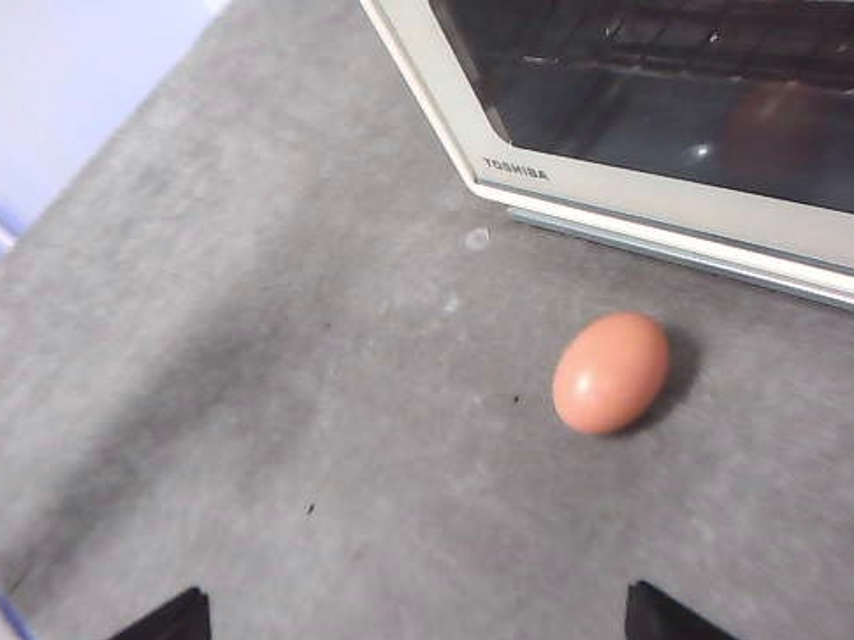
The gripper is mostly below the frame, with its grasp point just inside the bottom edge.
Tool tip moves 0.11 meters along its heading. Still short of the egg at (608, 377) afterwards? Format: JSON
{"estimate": true}

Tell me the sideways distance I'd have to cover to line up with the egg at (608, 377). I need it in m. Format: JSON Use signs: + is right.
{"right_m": 0.082}

